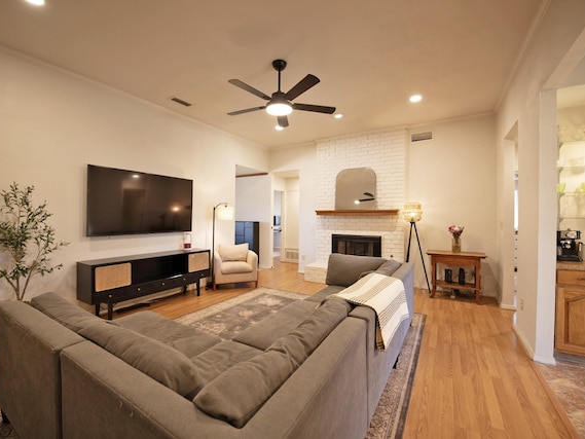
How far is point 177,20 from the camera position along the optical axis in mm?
2256

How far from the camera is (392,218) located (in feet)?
16.2

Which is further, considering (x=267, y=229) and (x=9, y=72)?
(x=267, y=229)

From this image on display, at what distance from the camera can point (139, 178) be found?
3662mm

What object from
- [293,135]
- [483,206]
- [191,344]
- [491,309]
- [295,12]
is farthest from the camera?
[293,135]

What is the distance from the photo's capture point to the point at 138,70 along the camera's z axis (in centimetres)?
301

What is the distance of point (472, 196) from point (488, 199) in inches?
8.8

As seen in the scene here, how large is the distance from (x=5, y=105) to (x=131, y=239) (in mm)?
1881

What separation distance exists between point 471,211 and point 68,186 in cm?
573

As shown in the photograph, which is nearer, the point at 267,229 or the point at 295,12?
the point at 295,12

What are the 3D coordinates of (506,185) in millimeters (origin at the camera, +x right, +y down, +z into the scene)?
(2987, -477, 3761)

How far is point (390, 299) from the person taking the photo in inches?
68.9

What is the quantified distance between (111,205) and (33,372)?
8.75 ft

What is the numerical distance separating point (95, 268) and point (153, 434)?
2.90 meters

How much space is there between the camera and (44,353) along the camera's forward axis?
3.52ft

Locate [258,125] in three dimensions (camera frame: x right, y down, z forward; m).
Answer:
(-0.63, -1.71, 4.80)

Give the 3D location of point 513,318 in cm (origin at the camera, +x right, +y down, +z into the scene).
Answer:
(273, 122, 332)

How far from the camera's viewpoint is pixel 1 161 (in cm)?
259

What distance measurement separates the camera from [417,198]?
4.81 m

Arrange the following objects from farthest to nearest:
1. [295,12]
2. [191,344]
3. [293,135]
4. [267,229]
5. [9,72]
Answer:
1. [267,229]
2. [293,135]
3. [9,72]
4. [295,12]
5. [191,344]

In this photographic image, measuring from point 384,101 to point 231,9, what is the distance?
245cm

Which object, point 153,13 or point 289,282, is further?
point 289,282

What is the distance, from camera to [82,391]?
35.9 inches
